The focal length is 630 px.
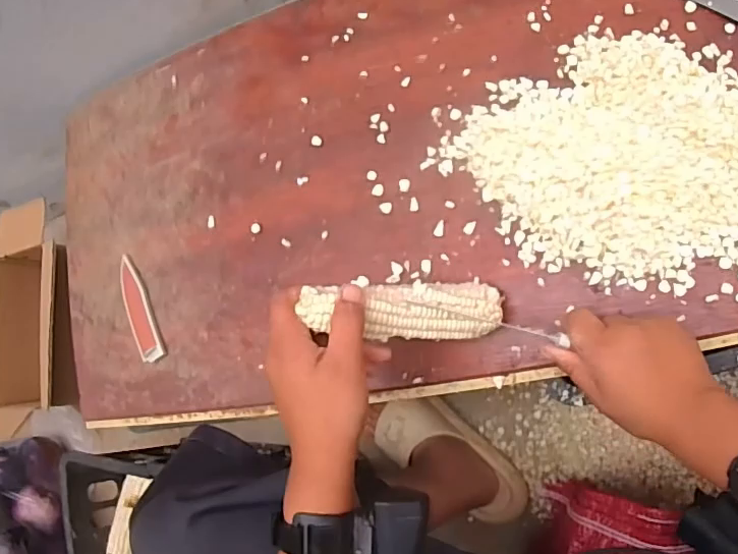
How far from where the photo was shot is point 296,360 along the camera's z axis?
391 mm

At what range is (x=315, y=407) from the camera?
383 mm

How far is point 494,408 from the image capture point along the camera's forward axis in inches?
29.88

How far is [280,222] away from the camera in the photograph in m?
0.57

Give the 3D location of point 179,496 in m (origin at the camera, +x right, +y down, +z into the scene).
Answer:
(-0.140, 0.158, 0.419)

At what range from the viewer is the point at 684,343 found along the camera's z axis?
1.230 ft

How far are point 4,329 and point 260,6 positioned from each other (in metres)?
0.70

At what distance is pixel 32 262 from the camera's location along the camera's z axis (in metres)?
0.91

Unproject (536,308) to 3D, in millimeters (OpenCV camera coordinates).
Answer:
(132, 25, 482)

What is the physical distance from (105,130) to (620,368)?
2.037ft

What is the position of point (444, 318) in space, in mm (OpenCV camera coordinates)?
(53, 29, 437)

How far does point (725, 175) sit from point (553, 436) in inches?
16.41

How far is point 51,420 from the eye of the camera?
104.7 centimetres

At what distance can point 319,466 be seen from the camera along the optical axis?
37.7cm

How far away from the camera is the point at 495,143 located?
0.49 metres
